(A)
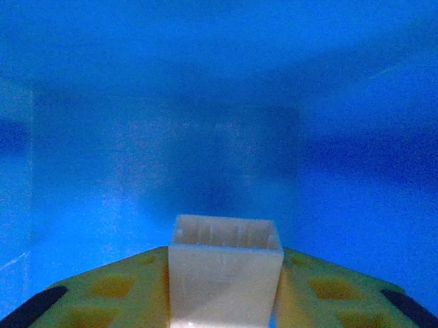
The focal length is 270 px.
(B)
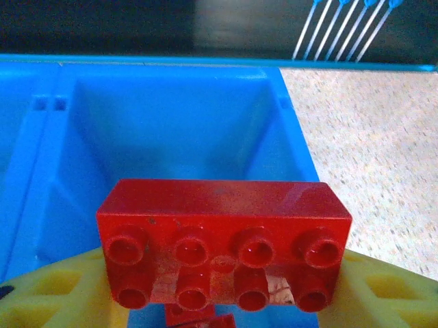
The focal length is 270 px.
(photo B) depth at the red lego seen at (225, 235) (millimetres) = 69
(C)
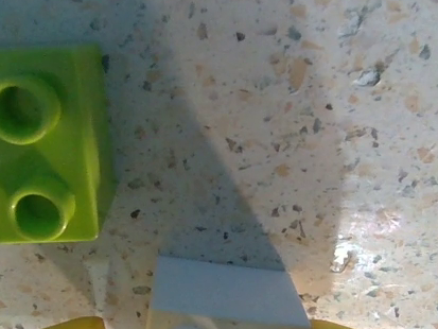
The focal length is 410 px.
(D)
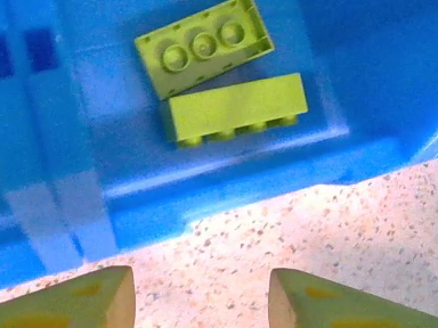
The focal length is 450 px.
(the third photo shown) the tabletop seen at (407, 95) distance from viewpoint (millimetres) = 85
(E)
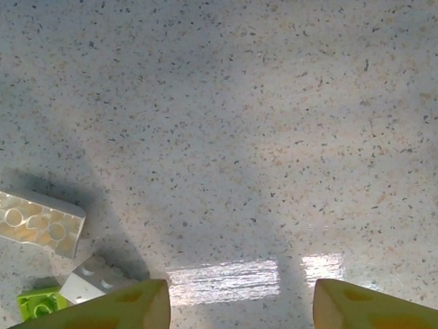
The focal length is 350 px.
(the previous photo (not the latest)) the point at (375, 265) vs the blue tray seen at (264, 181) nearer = blue tray seen at (264, 181)
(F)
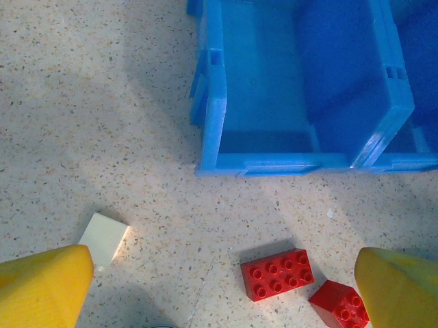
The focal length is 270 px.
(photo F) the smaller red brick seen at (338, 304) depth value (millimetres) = 235
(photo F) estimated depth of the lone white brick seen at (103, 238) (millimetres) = 226
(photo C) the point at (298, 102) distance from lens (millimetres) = 83
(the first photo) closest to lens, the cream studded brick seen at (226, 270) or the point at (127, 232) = cream studded brick seen at (226, 270)
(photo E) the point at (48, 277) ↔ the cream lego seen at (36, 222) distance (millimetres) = 56
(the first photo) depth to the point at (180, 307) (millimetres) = 83
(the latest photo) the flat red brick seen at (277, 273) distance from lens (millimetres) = 248
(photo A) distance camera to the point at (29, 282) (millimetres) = 125
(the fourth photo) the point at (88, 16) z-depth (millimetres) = 208
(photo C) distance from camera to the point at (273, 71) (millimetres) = 81
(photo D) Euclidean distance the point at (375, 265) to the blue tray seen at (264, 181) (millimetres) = 117
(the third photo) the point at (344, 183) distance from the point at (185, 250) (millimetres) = 38
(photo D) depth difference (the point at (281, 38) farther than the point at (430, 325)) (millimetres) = 167
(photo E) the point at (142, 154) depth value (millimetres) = 258
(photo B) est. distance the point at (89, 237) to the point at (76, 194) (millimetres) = 36
